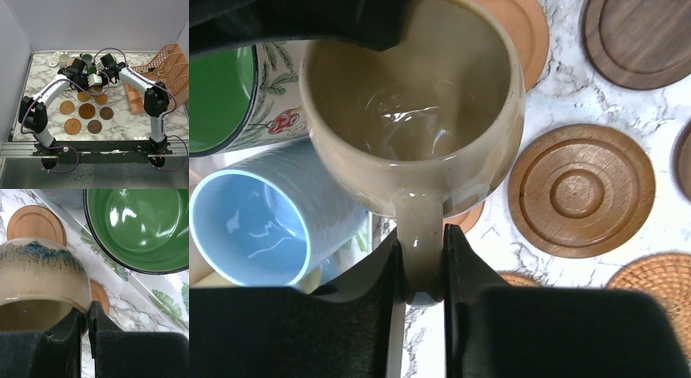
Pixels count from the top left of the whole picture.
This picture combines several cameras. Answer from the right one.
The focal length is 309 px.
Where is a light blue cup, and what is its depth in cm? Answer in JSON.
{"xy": [259, 224], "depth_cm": 26.3}
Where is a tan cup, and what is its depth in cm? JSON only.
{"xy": [416, 102], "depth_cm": 16.8}
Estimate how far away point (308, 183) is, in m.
0.208
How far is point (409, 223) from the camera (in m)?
0.109
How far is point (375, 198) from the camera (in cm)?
11.4
